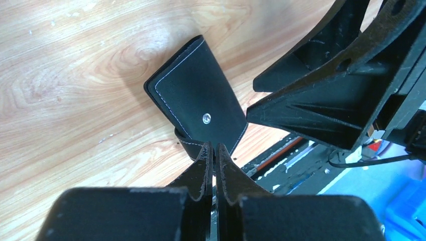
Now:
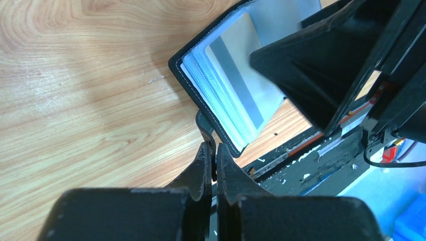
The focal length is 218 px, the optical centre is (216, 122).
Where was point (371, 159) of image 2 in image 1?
[347, 161]
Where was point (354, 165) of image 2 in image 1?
[326, 170]
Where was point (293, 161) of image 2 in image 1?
[259, 177]
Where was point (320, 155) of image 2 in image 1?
[287, 167]
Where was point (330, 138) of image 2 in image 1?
[296, 150]
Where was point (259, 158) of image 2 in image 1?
hidden
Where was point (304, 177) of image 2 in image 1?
[274, 189]
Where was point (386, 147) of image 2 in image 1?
[365, 145]
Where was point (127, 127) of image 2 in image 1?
[88, 180]
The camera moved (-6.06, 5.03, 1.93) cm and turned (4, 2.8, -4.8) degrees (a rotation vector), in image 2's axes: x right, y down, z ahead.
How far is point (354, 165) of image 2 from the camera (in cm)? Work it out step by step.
Same point in image 1: (326, 170)
Lens distortion: small
Without the rotation = (326, 170) rotated by (-4, -2.8, 4.8) degrees = (310, 194)
Shift in x = 310 − 354 = -44 px
Pixels from centre = 310 − 216 = 94 px
Depth = (focal length × move right − pixels from centre × move ahead) ÷ shift = (218 × (-6.06) − 94 × 1.93) ÷ (-44) = (-1321.08 − 181.42) ÷ (-44) = -1502.5 ÷ (-44) = 34.1 cm
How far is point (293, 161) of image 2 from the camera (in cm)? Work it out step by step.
Same point in image 1: (259, 177)
Lens distortion: small
Without the rotation = (259, 177) rotated by (-4, -2.8, 4.8) degrees = (243, 196)
Shift in x = 243 − 293 = -50 px
Pixels from centre = 243 − 216 = 27 px
Depth = (focal length × move right − pixels from centre × move ahead) ÷ shift = (218 × (-6.06) − 27 × 1.93) ÷ (-50) = (-1321.08 − 52.11) ÷ (-50) = -1373.19 ÷ (-50) = 27.5 cm
